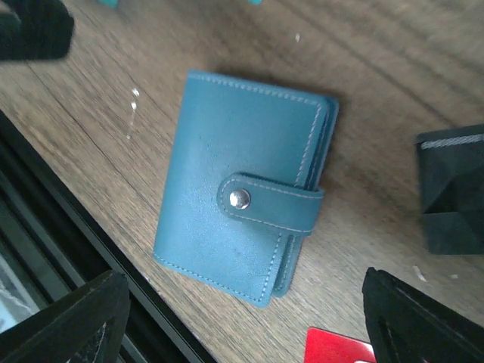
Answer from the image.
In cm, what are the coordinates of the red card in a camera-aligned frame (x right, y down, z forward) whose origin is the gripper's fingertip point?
(4.3, 5.1, 5.6)
